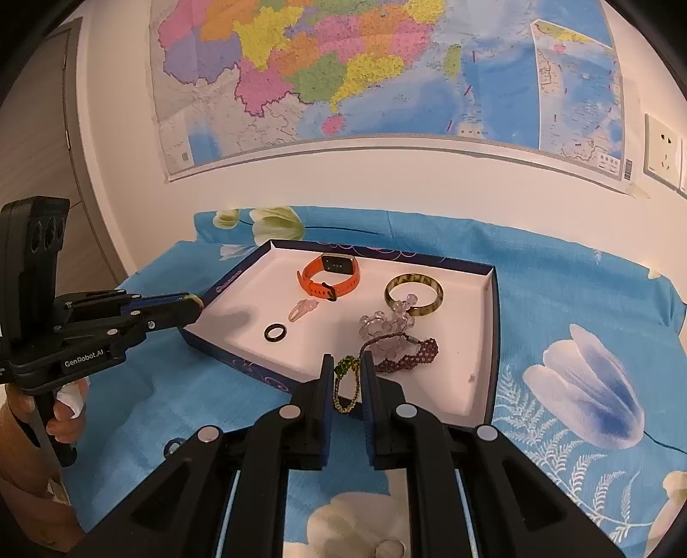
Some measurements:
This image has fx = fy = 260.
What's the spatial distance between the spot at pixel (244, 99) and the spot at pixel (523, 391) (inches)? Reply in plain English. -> The spot at pixel (523, 391) lies at a distance from the spot at pixel (244, 99) of about 21.5 inches.
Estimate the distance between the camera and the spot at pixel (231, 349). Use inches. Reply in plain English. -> The z-distance from the camera to the spot at pixel (231, 349) is 9.7 inches.
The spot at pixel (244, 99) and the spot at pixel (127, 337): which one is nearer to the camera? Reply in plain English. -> When the spot at pixel (244, 99) and the spot at pixel (127, 337) are compared by distance to the camera, the closer is the spot at pixel (127, 337).
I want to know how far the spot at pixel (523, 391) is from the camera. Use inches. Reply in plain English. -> The image puts the spot at pixel (523, 391) at a depth of 6.6 inches.
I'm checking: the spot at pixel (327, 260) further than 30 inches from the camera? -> nope
